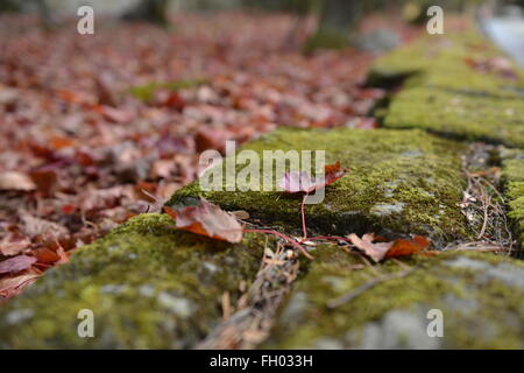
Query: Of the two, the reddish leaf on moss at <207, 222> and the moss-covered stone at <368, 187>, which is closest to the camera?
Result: It looks like the reddish leaf on moss is nearer.
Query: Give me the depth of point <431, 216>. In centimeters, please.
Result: 49.8cm.
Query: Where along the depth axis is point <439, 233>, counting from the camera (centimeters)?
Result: Depth: 47.9cm.
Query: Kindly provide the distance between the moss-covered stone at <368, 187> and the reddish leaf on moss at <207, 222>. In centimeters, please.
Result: It comes to 18.0cm.
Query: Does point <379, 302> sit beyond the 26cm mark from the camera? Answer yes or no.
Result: Yes.
